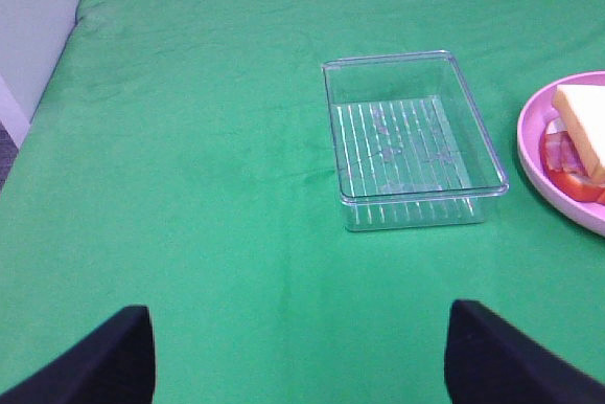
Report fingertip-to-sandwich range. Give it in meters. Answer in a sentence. From the end effector fingertips to the sandwich it is 0.396m.
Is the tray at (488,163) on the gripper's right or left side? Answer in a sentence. The side of the gripper that the tray is on is the right.
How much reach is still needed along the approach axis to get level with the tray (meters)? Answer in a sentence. Depth-wise, along the approach, the tray lies in front of the fingers by 0.316m.
